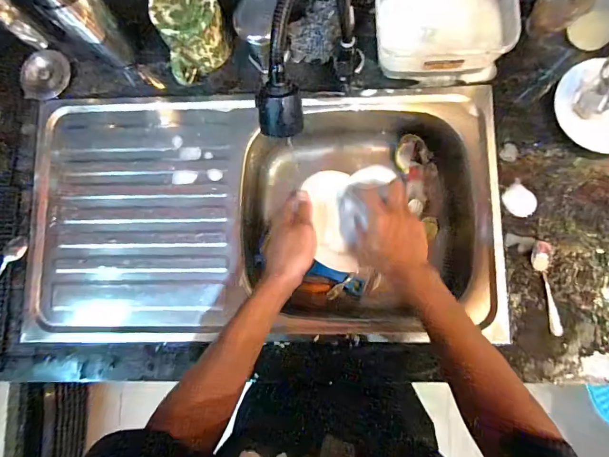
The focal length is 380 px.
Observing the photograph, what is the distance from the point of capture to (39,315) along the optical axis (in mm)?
606

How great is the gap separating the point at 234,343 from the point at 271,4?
49.0cm

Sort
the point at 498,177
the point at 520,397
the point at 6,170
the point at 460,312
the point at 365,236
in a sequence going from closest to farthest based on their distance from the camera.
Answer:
the point at 520,397 → the point at 460,312 → the point at 365,236 → the point at 498,177 → the point at 6,170

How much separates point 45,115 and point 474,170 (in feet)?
2.357

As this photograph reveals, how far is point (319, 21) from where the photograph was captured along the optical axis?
602 mm

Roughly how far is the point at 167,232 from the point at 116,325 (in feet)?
0.569

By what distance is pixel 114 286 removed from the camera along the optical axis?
24.90 inches

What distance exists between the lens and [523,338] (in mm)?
566

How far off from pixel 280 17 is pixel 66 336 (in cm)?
57.9

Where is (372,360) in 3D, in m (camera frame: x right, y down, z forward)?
(0.101, 0.196, 0.566)

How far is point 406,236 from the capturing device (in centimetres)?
50.4

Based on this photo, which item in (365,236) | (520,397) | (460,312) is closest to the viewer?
(520,397)

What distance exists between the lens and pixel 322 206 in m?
0.563

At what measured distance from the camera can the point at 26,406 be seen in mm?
1120

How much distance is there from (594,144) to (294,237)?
19.22 inches

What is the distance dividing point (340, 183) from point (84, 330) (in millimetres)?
476

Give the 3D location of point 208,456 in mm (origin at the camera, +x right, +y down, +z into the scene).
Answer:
(-103, 246, 412)

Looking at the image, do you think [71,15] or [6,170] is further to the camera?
[6,170]

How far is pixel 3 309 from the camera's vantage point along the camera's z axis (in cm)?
61.0

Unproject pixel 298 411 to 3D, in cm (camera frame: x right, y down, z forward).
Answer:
(-0.9, 26.5, 55.5)

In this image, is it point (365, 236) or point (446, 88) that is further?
point (446, 88)

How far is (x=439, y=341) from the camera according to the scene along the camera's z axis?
1.511 feet

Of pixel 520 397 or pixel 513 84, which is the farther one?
pixel 513 84
